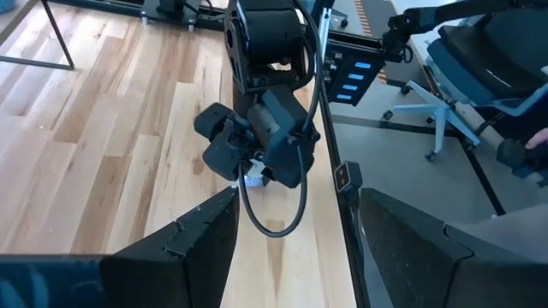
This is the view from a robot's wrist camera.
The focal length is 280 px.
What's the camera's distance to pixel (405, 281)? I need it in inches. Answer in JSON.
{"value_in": 3.0}
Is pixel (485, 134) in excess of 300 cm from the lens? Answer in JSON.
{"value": false}
